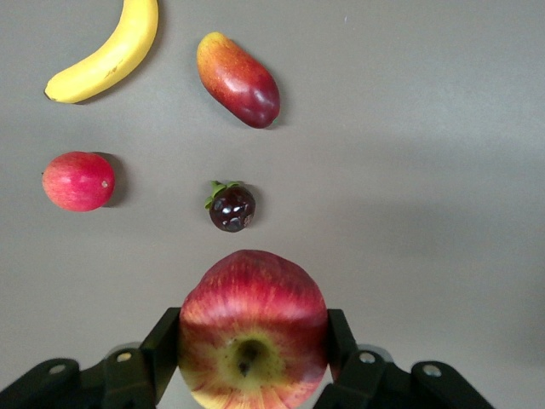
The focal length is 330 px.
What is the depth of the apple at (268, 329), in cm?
13.8
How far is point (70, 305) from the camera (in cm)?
51.3
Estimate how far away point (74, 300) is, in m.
0.510
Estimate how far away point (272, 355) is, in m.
0.130
